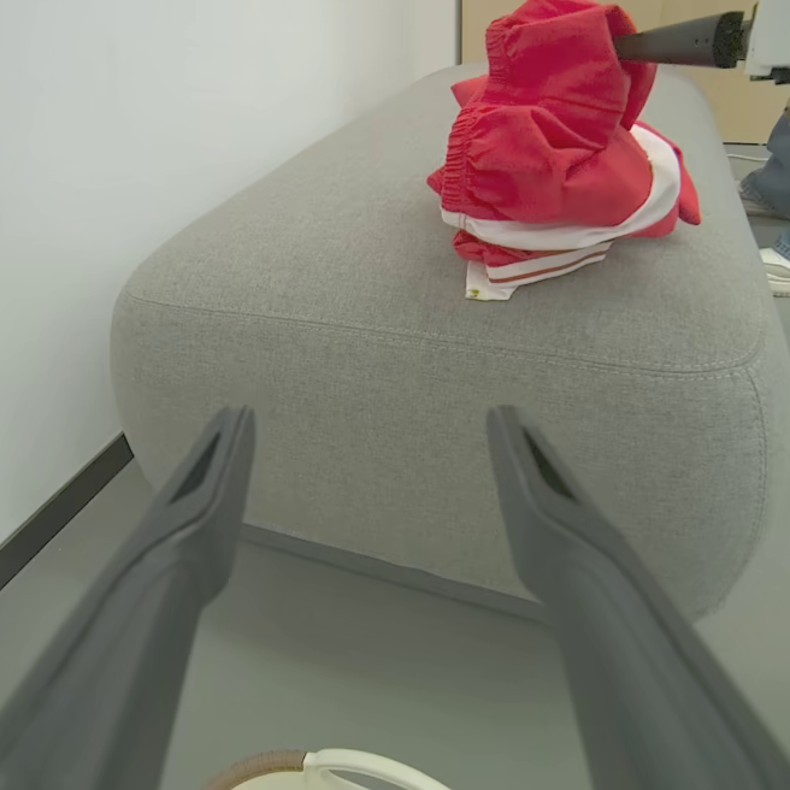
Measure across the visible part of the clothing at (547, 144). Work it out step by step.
Physical span ≈ 17.7 cm
Endpoints: (504, 17), (589, 264)
Apparent span = √((589 − 504)² + (264 − 17)²) = 261 px
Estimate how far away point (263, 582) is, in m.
0.693
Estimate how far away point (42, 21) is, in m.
0.629
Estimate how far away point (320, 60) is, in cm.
115.8
